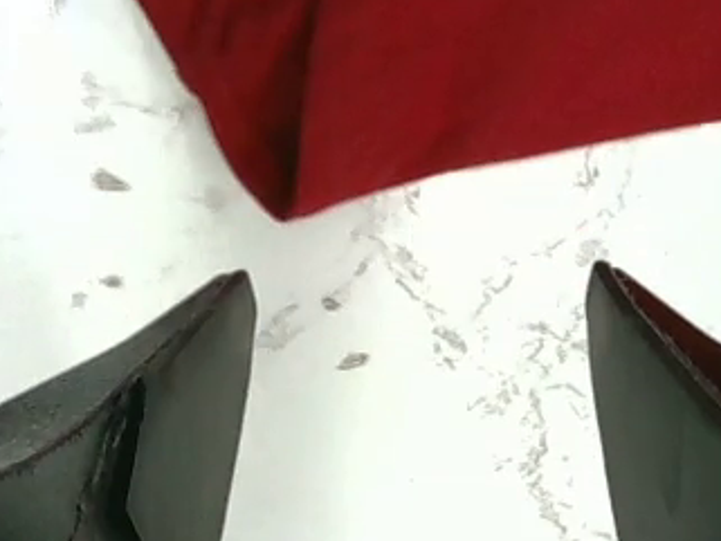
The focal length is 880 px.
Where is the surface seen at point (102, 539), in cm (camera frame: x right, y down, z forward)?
(-2.4, 2.5, 8.8)

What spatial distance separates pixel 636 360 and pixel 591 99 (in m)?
0.177

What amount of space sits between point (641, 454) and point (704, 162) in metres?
0.216

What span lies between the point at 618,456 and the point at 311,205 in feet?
0.509

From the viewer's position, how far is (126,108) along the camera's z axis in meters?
0.258

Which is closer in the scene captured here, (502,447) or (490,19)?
(490,19)

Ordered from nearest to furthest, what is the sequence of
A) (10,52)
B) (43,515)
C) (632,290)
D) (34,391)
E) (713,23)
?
(43,515)
(34,391)
(632,290)
(10,52)
(713,23)

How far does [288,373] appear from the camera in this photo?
1.024ft

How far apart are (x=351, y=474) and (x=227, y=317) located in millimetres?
215

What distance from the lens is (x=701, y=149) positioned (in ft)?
0.988

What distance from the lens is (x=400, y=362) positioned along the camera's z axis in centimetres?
31.9

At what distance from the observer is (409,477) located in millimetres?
346

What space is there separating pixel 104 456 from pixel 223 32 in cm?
17.9

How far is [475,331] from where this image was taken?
0.319 m

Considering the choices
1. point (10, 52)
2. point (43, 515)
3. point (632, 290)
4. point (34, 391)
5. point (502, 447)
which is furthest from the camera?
point (502, 447)

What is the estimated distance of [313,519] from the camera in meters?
0.346

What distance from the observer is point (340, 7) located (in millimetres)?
246

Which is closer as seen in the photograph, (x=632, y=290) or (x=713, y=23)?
(x=632, y=290)

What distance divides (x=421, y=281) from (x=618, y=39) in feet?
0.342

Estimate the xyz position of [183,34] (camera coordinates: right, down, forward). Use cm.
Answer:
(-4.9, -6.6, 24.2)

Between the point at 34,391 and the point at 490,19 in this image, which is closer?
the point at 34,391

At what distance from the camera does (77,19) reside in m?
0.243

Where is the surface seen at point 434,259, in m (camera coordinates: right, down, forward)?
(0.026, -0.004, 0.302)
